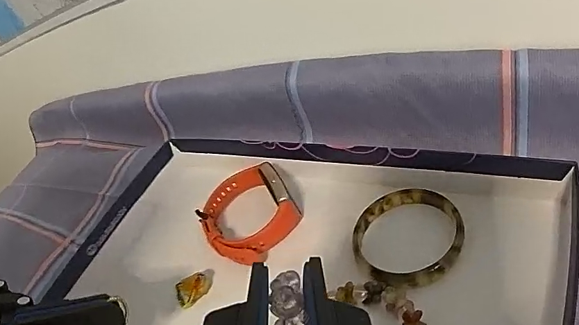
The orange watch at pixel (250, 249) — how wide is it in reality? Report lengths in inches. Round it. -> Approximately 2 inches.
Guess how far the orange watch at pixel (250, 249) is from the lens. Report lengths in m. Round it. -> Roughly 0.24 metres from the viewpoint.
